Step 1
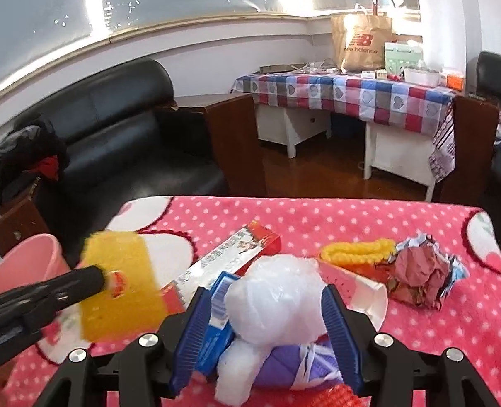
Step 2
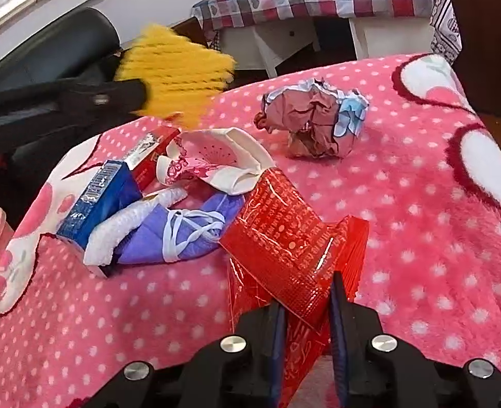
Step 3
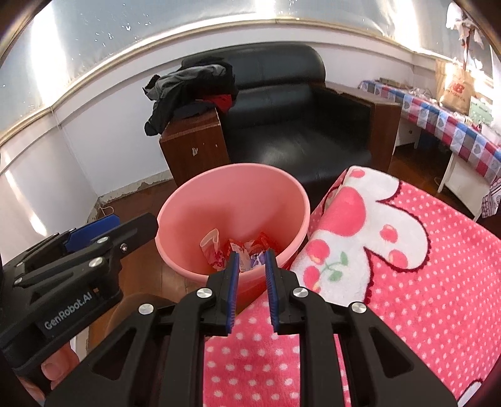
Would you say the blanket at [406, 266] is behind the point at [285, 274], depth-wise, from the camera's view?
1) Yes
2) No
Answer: 1
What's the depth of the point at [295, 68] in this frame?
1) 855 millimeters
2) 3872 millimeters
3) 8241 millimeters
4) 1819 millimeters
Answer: 1
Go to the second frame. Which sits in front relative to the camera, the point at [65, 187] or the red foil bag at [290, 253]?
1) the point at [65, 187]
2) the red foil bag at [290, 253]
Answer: 2
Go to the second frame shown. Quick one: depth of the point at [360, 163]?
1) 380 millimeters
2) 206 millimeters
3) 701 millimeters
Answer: 2
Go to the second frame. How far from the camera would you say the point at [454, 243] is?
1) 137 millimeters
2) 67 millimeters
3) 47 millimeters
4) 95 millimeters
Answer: 1
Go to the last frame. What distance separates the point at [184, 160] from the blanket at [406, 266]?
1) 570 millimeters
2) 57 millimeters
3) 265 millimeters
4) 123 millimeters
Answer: 1
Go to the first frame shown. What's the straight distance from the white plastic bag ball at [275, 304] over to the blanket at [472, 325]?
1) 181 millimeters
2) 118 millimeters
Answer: 1
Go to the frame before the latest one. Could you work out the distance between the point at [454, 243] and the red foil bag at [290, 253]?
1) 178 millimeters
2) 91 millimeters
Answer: 2
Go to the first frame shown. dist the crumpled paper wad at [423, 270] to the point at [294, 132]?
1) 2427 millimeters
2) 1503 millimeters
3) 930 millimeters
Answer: 2
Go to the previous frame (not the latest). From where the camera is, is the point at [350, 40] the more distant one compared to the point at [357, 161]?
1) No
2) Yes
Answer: 2
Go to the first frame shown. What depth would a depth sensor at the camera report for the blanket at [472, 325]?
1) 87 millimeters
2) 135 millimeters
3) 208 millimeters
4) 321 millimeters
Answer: 2
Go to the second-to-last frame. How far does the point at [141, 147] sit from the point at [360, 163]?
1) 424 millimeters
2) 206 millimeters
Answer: 2
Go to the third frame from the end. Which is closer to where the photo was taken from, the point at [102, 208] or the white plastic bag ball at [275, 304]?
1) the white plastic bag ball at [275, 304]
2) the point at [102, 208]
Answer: 1
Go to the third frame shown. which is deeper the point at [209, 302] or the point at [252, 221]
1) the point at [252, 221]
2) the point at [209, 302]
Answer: 1
